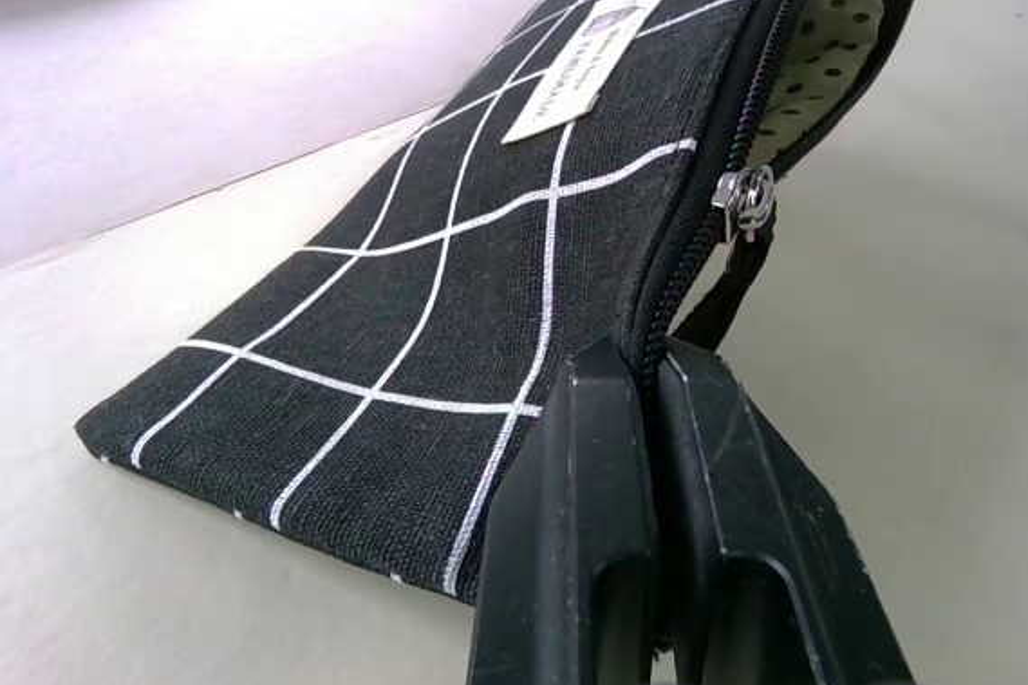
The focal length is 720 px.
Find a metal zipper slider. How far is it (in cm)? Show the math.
Position in the image: (745, 194)
Endpoints: (739, 172), (754, 239)
Apparent size = √((754 - 739)² + (239 - 172)²) = 69 px
Real size ≈ 1.0 cm
Depth = focal length · real size / apparent size = 720 · 1.0 / 69 = 10.4 cm
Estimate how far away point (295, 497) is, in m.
0.13
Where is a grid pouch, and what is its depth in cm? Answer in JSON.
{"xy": [351, 411], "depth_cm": 13.2}
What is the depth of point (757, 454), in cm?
6.9
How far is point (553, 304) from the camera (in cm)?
11.8
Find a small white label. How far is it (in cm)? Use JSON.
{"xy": [584, 65], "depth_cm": 15.8}
